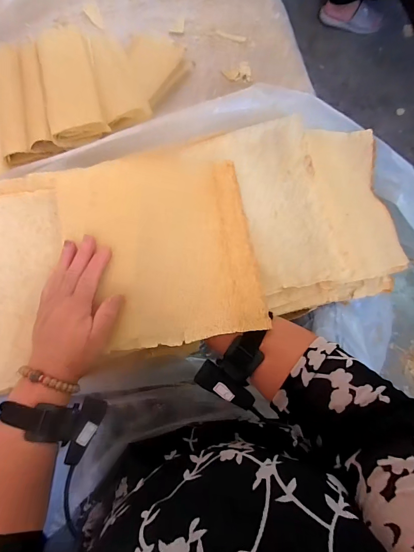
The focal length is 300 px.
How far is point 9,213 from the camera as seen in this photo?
427mm

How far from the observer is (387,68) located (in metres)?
1.247

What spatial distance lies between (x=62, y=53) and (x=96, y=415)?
2.202 feet

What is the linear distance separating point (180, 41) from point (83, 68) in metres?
0.227

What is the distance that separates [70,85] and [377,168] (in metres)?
0.610

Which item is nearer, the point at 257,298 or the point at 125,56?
the point at 257,298

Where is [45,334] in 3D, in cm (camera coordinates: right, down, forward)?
(-18.6, 6.8, 35.1)

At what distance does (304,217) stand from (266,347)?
0.225 meters

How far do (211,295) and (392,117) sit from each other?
1379mm

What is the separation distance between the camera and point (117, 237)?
1.272ft

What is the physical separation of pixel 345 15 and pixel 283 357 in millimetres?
1595

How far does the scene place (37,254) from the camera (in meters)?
0.422

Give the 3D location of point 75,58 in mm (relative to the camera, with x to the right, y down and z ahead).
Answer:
(-262, -434, 606)

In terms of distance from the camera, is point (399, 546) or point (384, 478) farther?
point (384, 478)

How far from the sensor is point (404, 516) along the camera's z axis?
0.687 ft

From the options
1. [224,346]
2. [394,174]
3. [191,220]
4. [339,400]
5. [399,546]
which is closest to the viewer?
[399,546]

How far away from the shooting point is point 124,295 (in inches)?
14.42

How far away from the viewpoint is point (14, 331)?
0.394 metres

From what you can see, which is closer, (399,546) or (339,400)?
(399,546)

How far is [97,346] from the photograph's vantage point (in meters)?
0.356

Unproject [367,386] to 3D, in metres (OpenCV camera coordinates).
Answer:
(0.153, 0.105, 0.289)

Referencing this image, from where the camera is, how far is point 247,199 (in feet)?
1.469

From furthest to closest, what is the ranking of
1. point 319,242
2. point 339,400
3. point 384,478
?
point 319,242 > point 339,400 > point 384,478
